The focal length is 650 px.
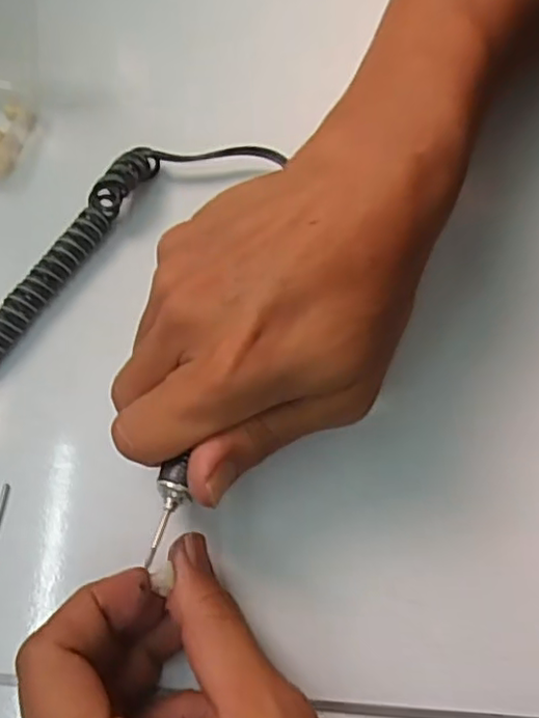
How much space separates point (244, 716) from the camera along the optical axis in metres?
0.196

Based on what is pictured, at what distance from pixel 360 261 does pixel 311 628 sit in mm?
140

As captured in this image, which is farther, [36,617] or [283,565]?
[283,565]

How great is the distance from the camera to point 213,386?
0.217m

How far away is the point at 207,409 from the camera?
220 mm

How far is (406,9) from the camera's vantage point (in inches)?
11.75

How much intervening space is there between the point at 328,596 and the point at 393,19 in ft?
0.816

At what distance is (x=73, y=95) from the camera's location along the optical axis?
0.344 metres

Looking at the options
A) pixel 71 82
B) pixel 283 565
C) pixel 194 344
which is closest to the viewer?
pixel 194 344

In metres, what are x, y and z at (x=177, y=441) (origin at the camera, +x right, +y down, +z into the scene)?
(-0.035, 0.028, 0.226)

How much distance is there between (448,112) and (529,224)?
0.378ft

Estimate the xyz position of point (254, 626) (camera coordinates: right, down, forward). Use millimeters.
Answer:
(-9, 101, 257)

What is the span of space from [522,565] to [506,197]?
0.581 feet

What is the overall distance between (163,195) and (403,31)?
130 millimetres

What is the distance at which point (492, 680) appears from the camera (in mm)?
267

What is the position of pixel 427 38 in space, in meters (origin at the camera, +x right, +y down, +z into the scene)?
(0.060, -0.132, 0.282)

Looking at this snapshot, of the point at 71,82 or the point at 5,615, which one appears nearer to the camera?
the point at 5,615

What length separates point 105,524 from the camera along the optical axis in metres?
0.263

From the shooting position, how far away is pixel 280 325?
22.3 cm

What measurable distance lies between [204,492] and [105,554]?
65 mm

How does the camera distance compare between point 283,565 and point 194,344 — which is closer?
point 194,344

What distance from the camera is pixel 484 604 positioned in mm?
278

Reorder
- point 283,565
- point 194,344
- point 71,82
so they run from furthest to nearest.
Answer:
point 71,82
point 283,565
point 194,344
